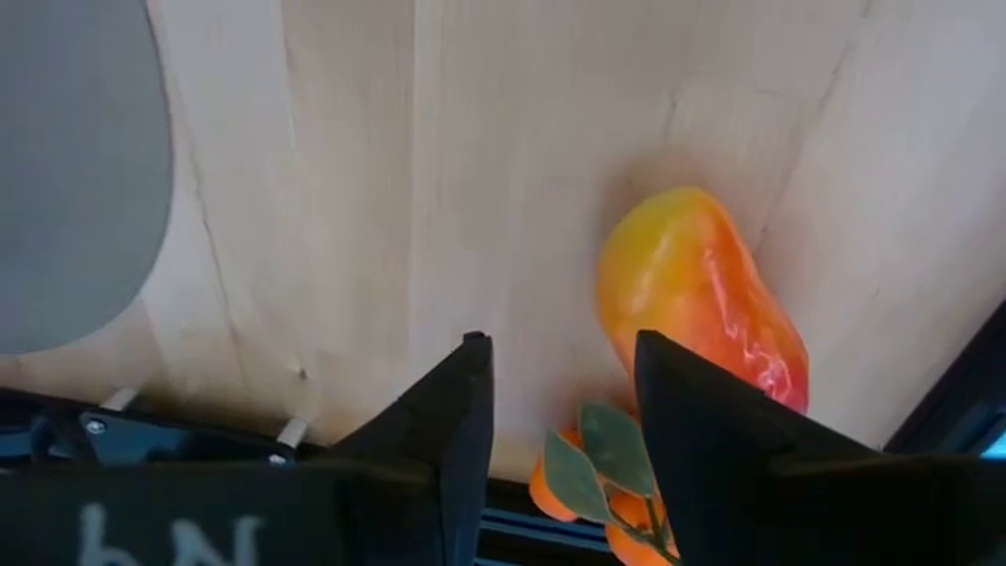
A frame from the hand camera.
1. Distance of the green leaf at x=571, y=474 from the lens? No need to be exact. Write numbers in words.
Nine inches
